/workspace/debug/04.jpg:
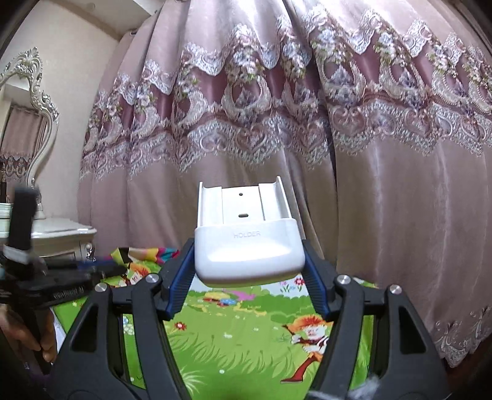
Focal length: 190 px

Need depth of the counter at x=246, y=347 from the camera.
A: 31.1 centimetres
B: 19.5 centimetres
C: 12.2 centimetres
A
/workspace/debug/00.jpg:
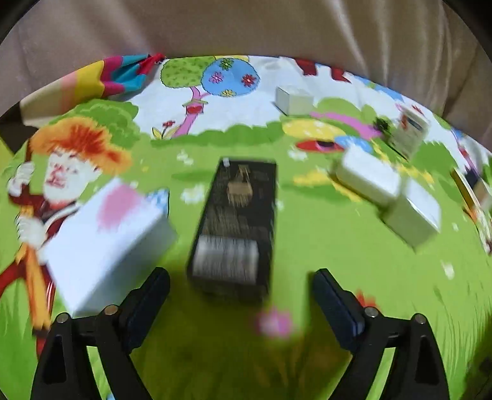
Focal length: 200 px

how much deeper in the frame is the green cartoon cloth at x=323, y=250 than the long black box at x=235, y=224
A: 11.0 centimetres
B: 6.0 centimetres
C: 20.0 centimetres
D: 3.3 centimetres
D
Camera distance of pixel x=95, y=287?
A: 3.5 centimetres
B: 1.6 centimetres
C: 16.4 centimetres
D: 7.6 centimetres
D
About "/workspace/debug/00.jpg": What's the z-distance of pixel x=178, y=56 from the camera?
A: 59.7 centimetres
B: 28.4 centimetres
B
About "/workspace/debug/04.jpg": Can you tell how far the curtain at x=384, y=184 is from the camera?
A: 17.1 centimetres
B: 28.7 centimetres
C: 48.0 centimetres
C
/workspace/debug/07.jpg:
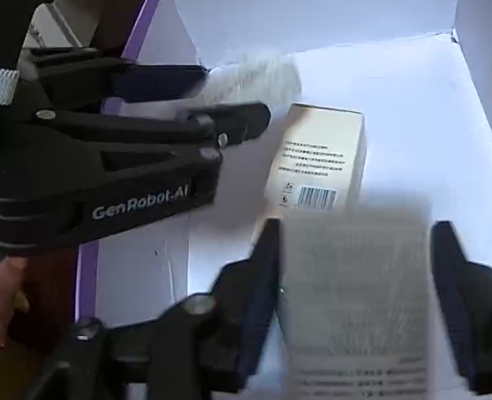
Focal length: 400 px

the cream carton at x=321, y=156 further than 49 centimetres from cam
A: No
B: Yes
A
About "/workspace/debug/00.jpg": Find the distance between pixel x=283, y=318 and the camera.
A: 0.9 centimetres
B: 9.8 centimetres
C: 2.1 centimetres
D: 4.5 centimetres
B
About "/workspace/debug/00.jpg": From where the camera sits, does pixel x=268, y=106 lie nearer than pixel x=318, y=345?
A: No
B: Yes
A
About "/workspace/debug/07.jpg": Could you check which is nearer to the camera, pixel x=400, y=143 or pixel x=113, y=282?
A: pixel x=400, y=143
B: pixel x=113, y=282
B
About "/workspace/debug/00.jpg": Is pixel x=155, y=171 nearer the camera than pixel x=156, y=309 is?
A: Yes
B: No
B
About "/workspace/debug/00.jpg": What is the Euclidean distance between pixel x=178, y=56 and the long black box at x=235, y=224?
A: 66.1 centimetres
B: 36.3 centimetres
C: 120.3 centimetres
B
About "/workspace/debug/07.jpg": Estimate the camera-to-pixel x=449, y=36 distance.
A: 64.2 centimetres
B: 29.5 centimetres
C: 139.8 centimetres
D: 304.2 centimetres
B
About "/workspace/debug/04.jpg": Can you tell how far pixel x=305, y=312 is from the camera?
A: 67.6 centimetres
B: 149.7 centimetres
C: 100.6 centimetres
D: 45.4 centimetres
D
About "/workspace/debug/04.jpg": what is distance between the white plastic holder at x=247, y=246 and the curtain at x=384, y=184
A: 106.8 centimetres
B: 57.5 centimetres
B
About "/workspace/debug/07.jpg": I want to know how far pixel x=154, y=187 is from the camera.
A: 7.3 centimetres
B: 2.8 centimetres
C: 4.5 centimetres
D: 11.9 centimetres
D
